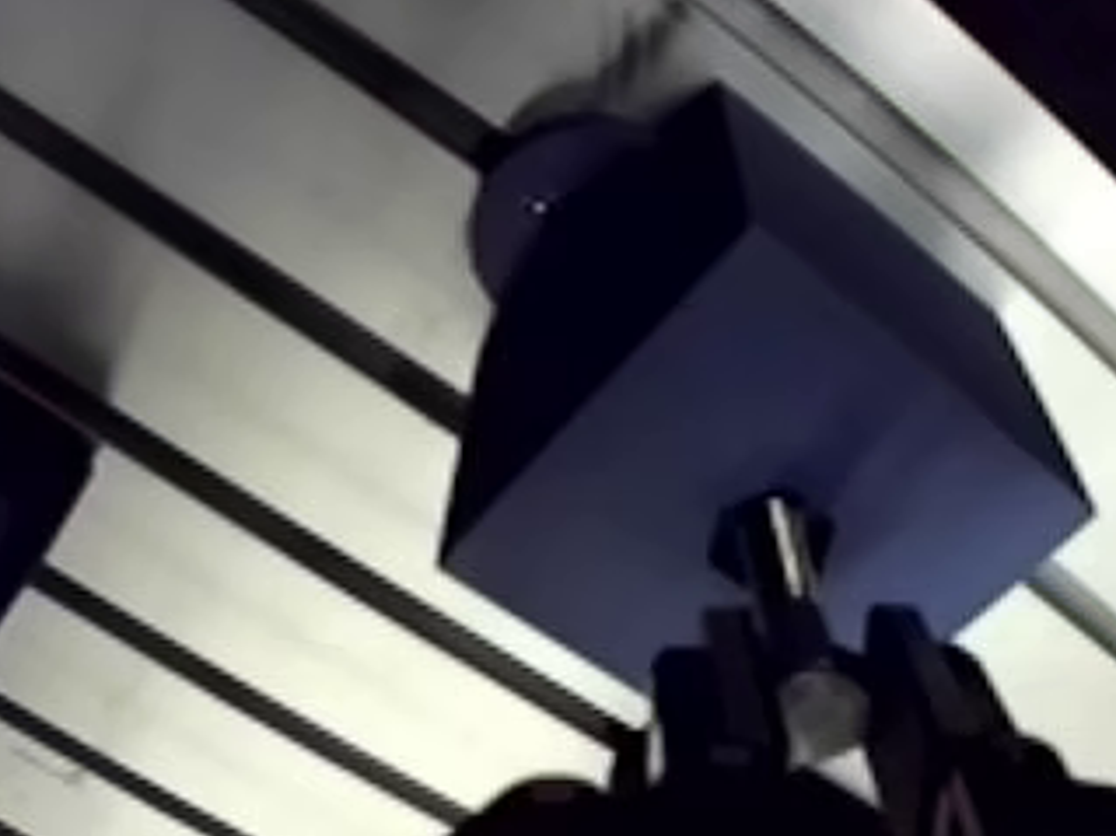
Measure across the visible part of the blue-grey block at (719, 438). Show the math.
Real size ≈ 10.0 cm
Edges: (517, 267), (947, 631)
Size in the image = sqrt((947 - 517)^2 + (631 - 267)^2) = 563 px
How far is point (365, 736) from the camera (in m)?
0.330
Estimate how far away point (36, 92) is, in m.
0.236
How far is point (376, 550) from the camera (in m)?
0.297
